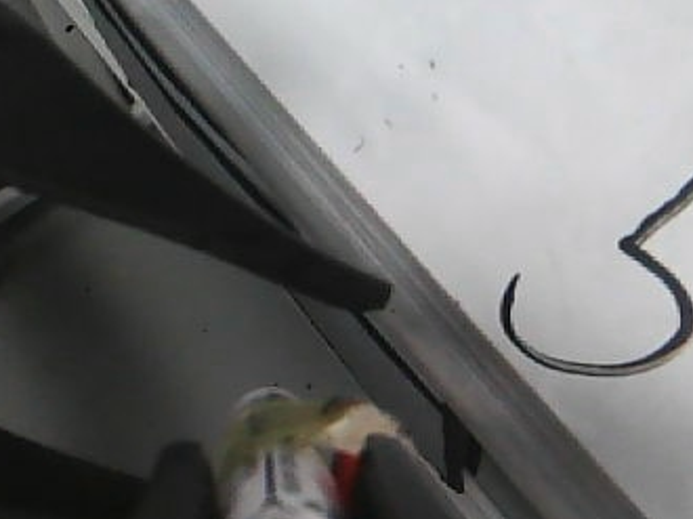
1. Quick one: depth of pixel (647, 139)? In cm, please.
21.9 cm.
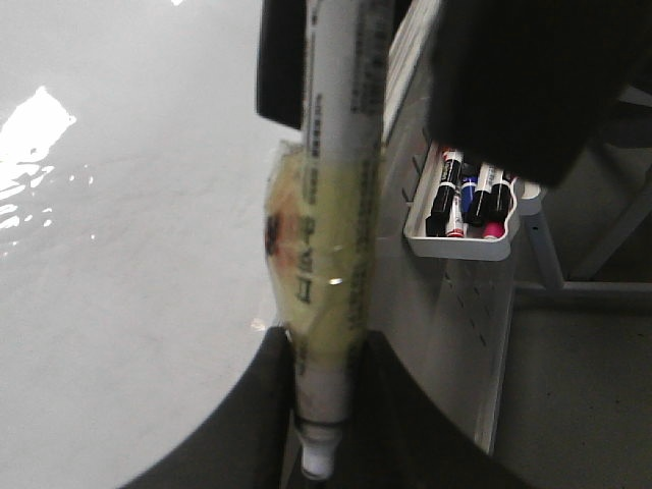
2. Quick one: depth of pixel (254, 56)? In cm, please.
28.6 cm.
